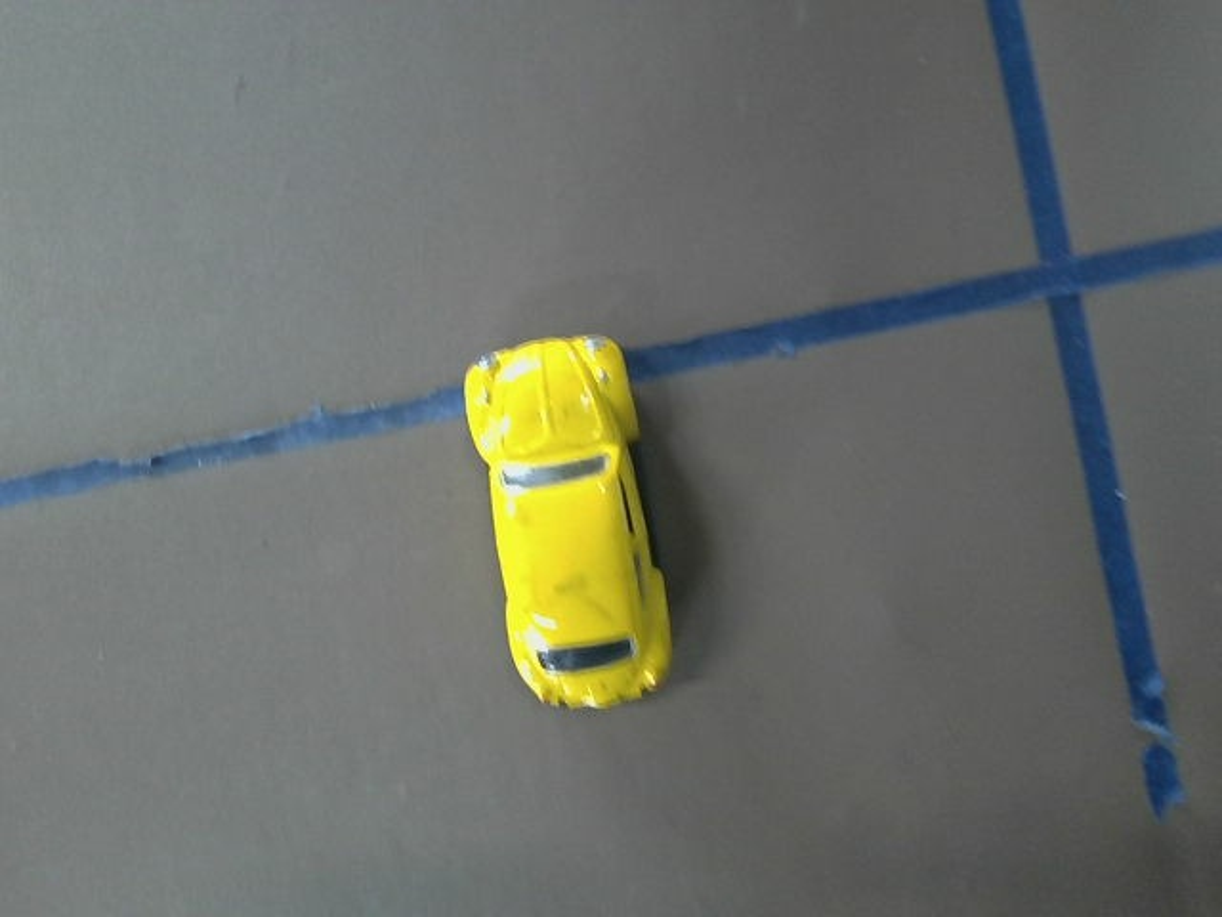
How long is the small bright-yellow beetle-shaped toy car at [548, 402] please? I need it in cm. A rough figure will do. Just the number. 11
Quick one: depth of the small bright-yellow beetle-shaped toy car at [548, 402]? I need it in cm. A rough figure will do. Just the number. 25
How much is the width of the small bright-yellow beetle-shaped toy car at [548, 402]? I need it in cm. A rough figure will do. Just the number. 4
